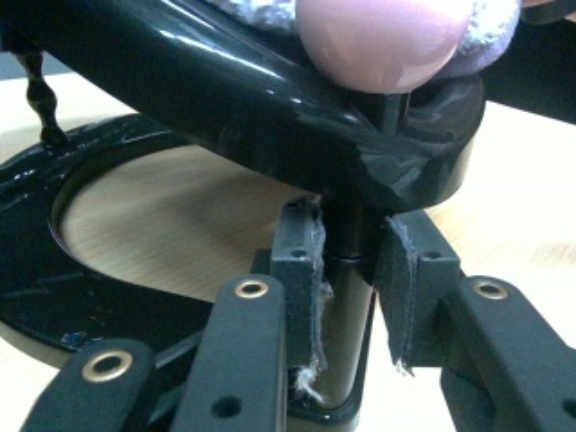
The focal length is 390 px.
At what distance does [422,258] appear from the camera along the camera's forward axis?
2.93 inches

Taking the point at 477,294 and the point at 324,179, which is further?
the point at 324,179

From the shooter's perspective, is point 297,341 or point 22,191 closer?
point 297,341

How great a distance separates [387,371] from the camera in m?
0.152

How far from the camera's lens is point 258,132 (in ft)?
0.307

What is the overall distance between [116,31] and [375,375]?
14.1 centimetres

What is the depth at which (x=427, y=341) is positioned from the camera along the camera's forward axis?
7.9 centimetres

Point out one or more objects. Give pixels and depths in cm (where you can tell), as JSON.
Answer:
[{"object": "black post", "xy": [348, 344], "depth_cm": 10.9}, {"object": "pink ball", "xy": [380, 36]}]

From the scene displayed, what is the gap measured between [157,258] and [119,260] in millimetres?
19

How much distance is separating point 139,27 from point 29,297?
0.130 meters

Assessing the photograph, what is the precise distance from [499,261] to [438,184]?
15.6cm

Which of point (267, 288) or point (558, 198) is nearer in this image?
point (267, 288)

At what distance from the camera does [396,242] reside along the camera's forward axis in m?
0.084

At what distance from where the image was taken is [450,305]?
7.2 centimetres

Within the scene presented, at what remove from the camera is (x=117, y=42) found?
92 mm

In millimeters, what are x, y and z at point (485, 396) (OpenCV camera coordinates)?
(31, 29, 59)

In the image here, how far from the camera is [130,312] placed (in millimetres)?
162

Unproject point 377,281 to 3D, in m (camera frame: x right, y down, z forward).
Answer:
(0.023, 0.017, 0.100)
